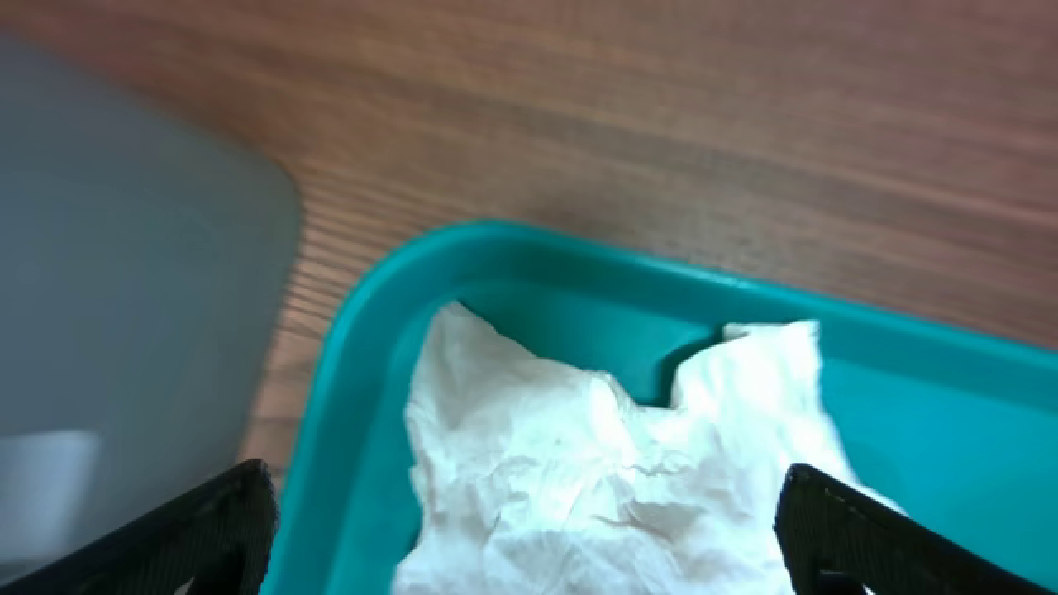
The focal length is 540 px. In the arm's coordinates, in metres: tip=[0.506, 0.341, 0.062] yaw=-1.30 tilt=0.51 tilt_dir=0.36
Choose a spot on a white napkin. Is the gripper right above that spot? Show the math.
White napkin: at (592, 495)
Where the gripper would land: (533, 439)
Error right in the image ≈ 0.015 m
Error up in the image ≈ -0.013 m
Image right, in the arm's axes = (cos(yaw), sin(yaw)) = (cos(-1.30), sin(-1.30)) = (0.267, -0.964)
Image up, in the arm's axes = (-sin(yaw), cos(yaw)) = (0.964, 0.267)
Move = error right × image right + error up × image up = 0.015 × (0.267, -0.964) + (-0.013) × (0.964, 0.267) = (-0.009, -0.018) m
New position = tip + move = (0.506, 0.341) + (-0.009, -0.018) = (0.497, 0.323) m
Distance to move = √((-0.009)² + (-0.018)²) = 0.02012 m
Lined up (within 0.02 m)? 0.02012 ≥ 0.02, so no
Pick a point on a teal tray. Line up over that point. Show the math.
Teal tray: at (938, 390)
Where the gripper would land: (533, 439)
Error right in the image ≈ 0.116 m
Error up in the image ≈ 0.013 m
Image right, in the arm's axes = (cos(yaw), sin(yaw)) = (cos(-1.30), sin(-1.30)) = (0.267, -0.964)
Image up, in the arm's axes = (-sin(yaw), cos(yaw)) = (0.964, 0.267)
Move = error right × image right + error up × image up = 0.116 × (0.267, -0.964) + 0.013 × (0.964, 0.267) = (0.044, -0.108) m
New position = tip + move = (0.506, 0.341) + (0.044, -0.108) = (0.550, 0.233) m
Distance to move = √(0.044² + (-0.108)²) = 0.117 m
Lined up before moving (within 0.02 m)? 0.117 ≥ 0.02, so no
